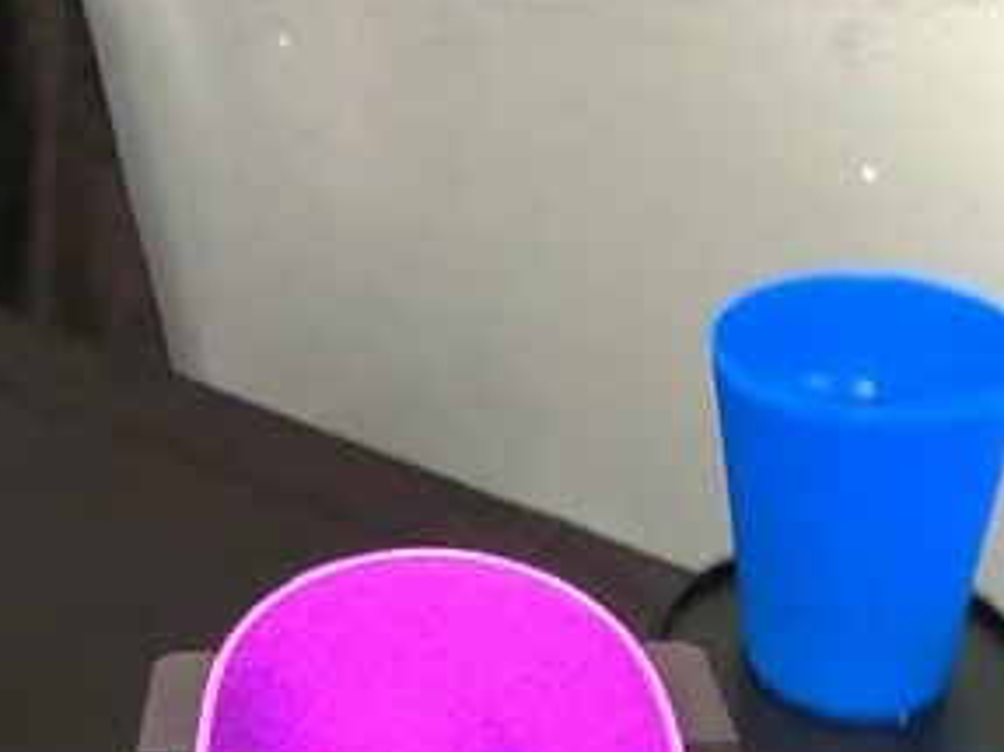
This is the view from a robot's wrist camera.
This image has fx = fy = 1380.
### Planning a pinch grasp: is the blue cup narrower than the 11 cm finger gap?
yes

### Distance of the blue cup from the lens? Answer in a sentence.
I'd estimate 25.9 cm.

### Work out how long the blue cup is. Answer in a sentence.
It measures roughly 9.5 cm.

